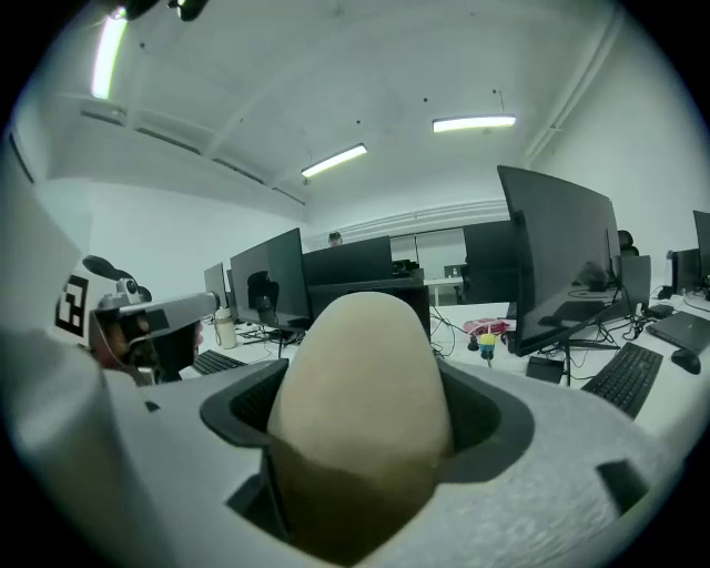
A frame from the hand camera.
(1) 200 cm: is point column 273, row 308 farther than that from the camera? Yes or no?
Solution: no
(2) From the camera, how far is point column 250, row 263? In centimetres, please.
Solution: 69.9 cm
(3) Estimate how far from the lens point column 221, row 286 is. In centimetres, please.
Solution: 94.6 cm
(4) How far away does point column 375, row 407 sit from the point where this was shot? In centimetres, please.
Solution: 6.5 cm
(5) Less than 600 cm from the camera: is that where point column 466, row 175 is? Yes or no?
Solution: yes
